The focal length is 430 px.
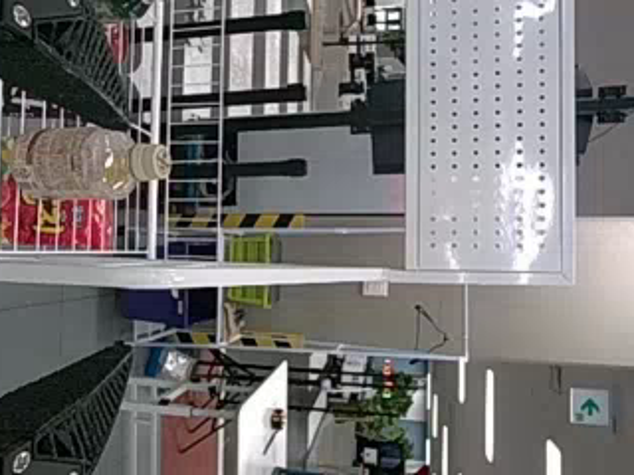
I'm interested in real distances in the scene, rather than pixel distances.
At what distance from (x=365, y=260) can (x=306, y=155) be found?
0.64m

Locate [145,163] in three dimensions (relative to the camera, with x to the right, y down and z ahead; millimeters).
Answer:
(-143, -62, 352)

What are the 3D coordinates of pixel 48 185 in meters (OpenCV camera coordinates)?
(-0.228, -0.045, 0.354)

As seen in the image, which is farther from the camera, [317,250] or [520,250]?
[317,250]

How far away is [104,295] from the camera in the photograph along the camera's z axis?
1869mm

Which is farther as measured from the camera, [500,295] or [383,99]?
[500,295]

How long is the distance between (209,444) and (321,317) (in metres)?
1.09

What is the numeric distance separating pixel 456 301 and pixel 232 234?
1126 mm

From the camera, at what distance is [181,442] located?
2.52m

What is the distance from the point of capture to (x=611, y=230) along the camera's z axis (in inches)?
79.67

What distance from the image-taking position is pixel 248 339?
2206mm

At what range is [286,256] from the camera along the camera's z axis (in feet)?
7.49

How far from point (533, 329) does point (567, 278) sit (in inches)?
69.38

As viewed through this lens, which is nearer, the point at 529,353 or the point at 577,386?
the point at 529,353

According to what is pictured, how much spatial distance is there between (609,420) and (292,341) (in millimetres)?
2048

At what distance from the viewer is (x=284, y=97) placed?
178.7cm

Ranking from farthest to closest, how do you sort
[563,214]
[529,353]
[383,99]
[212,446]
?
[212,446]
[529,353]
[383,99]
[563,214]

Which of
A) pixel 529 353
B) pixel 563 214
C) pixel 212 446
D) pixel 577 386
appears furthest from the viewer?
pixel 577 386

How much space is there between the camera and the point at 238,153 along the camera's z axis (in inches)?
92.90

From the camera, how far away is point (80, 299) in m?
1.73

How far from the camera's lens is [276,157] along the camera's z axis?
232.2 centimetres

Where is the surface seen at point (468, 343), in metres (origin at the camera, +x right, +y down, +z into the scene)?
(0.730, 0.513, 2.106)

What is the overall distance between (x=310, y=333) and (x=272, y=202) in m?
0.72
